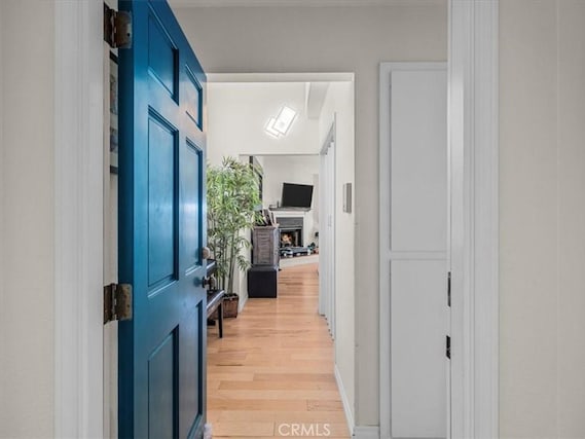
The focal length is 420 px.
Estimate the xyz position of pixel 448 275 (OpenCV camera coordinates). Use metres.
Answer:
(0.43, 0.15, 1.15)

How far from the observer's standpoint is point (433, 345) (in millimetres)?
2324

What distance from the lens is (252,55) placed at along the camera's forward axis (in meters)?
2.35

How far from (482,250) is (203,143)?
1492 millimetres

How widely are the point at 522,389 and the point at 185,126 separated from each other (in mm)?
1475

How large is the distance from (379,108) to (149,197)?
58.2 inches

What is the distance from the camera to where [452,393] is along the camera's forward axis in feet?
3.65

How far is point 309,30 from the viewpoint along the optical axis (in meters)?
2.36

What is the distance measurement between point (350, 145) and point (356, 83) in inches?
15.9

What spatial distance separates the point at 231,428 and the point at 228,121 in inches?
150

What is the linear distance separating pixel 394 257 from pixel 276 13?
1518mm

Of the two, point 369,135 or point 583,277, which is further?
point 369,135

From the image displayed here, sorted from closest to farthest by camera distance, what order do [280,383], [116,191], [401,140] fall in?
[116,191], [401,140], [280,383]

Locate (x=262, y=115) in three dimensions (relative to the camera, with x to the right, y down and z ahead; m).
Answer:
(-0.38, -1.33, 5.34)

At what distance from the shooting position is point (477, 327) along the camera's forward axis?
3.40 feet

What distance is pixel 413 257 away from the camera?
232 cm

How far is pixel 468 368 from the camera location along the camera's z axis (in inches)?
41.1

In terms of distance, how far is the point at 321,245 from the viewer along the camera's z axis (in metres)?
5.22

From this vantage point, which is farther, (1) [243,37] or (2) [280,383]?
(2) [280,383]

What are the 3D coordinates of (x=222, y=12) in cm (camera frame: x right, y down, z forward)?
(-39, -116, 234)

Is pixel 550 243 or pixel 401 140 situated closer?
pixel 550 243

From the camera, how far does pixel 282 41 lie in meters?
2.36

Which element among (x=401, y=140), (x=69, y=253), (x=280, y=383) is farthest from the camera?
(x=280, y=383)
